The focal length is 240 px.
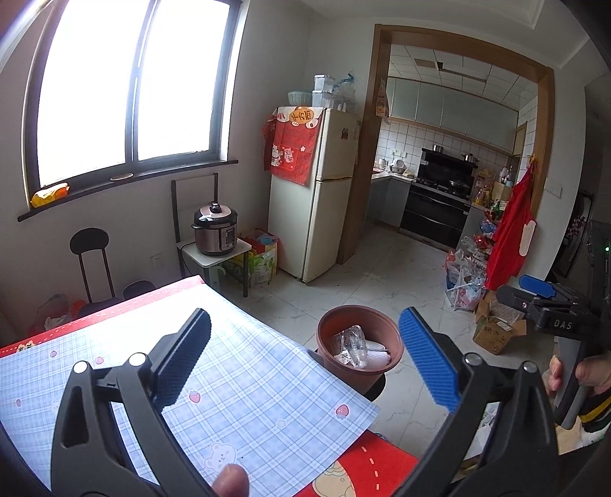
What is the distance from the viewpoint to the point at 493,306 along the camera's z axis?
144.8 centimetres

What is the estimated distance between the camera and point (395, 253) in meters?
2.704

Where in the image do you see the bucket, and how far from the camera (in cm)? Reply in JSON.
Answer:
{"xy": [359, 346], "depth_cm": 55.4}

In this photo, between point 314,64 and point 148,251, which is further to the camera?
point 314,64

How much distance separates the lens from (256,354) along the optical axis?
47.4 centimetres

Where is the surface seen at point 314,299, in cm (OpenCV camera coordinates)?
(6.6, 41.6, 179.4)

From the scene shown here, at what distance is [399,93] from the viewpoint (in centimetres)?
275.5

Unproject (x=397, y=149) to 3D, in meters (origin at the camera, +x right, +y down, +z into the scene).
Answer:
(1.474, -1.548, 3.359)

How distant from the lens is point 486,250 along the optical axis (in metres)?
2.092

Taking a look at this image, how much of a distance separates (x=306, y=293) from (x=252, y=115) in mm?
1453

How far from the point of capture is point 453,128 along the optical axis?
8.269ft

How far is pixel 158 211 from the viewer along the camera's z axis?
126.1 centimetres

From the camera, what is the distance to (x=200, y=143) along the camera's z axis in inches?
59.04

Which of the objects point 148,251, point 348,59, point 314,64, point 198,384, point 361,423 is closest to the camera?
point 361,423

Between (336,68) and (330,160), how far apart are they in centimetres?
98.7

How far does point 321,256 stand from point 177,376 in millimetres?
1891

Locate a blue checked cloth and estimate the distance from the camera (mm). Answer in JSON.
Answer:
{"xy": [244, 398], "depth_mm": 382}

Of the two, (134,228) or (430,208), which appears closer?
(134,228)

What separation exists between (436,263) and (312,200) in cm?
191.6

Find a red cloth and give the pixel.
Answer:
(367, 470)
